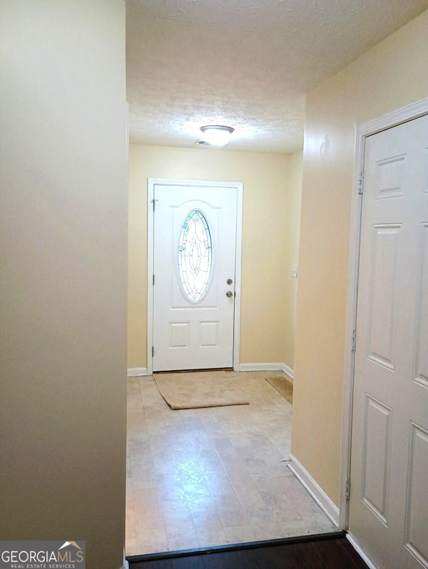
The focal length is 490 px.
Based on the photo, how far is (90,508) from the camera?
1995 millimetres

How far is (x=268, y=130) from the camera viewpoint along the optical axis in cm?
404

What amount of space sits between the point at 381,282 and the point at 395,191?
0.41 m

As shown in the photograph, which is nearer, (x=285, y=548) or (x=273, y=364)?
(x=285, y=548)

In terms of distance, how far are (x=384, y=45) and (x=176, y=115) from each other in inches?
71.3

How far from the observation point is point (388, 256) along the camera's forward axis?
2150 millimetres

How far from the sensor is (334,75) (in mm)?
2635

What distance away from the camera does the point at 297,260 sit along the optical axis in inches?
203

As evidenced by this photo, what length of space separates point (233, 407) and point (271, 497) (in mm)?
1499

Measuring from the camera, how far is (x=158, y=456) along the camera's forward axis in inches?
131

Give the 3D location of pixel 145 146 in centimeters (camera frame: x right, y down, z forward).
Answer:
(-70, -140, 495)

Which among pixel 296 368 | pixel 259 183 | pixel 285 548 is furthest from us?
pixel 259 183

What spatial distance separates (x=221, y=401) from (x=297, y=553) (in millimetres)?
2132

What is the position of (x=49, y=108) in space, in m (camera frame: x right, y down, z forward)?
(-0.61, -0.66, 1.82)

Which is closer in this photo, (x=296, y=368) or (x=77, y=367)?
(x=77, y=367)

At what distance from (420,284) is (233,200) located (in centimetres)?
348

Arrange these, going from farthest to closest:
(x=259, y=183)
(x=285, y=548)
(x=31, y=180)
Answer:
(x=259, y=183) → (x=285, y=548) → (x=31, y=180)

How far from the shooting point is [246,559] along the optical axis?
90.0 inches

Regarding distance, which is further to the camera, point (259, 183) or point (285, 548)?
point (259, 183)

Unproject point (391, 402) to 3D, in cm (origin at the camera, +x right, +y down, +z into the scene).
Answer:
(78, 52, 214)

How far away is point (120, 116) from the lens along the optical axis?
1924 mm

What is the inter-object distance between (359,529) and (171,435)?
1.66 m

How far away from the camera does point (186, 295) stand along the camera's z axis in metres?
5.25
